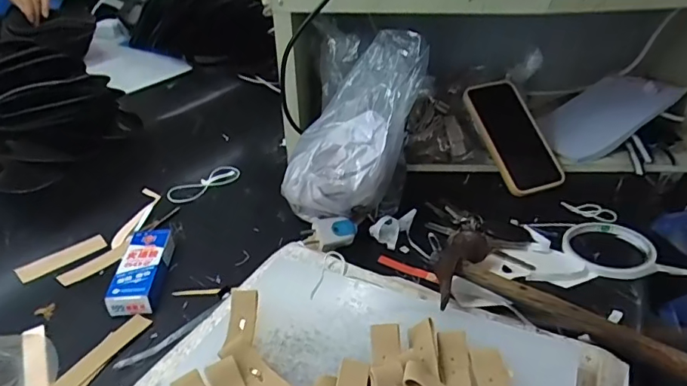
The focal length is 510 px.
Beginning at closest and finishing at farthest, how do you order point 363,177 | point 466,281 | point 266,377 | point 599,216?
point 266,377 < point 466,281 < point 363,177 < point 599,216

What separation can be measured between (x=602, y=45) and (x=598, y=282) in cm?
35.0

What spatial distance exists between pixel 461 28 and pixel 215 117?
1.202 ft

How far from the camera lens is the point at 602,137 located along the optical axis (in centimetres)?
79.7

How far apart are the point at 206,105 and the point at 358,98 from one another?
0.924 ft

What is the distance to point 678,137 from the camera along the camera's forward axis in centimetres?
69.9

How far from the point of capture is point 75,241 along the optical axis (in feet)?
1.848

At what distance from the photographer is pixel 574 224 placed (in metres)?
0.562

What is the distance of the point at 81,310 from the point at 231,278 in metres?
0.141

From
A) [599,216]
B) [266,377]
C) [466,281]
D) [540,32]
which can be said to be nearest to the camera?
[266,377]

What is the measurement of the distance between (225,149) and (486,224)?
0.386m

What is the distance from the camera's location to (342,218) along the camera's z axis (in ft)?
1.813

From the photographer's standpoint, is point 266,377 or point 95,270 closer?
point 266,377

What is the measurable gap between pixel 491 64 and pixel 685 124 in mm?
273

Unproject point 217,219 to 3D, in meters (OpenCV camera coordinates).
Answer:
(-0.152, 0.032, 0.613)

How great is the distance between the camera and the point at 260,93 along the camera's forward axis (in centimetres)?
81.4

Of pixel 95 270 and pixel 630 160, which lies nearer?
pixel 95 270

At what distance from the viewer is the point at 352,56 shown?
0.620 m

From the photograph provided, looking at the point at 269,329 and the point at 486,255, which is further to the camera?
the point at 486,255

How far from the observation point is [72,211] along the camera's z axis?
1.909 feet

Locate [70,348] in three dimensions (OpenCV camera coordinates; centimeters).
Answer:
(-23.7, 13.6, 44.2)

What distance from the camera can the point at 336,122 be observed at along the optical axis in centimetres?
57.0

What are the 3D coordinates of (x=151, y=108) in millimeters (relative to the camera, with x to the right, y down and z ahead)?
(-273, -120, 722)
